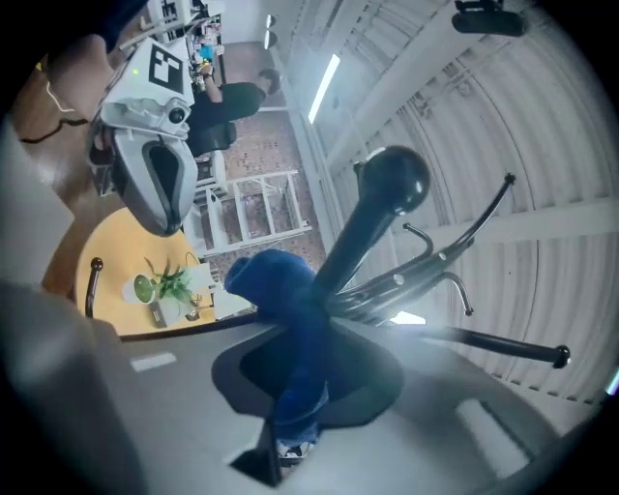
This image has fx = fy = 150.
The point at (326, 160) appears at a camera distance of 2567 millimeters.
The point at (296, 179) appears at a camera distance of 2919 millimeters.
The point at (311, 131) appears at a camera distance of 2660 millimeters.
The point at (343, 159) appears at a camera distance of 2351 millimeters.
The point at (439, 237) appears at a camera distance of 1111 millimeters.
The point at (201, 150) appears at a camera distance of 1617 millimeters.
